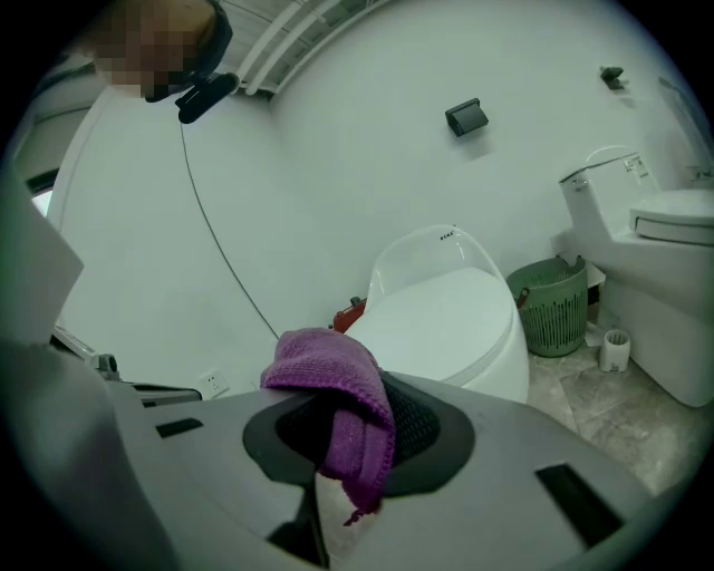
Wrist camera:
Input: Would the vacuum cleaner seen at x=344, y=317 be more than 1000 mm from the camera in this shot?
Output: no
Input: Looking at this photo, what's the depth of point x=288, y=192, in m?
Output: 1.070 m
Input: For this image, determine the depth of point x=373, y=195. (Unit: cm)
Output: 92.7 cm
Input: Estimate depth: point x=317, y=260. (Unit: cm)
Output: 111.5 cm
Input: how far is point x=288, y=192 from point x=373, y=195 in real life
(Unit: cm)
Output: 63.0 cm
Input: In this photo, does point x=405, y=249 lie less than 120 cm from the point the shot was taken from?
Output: yes
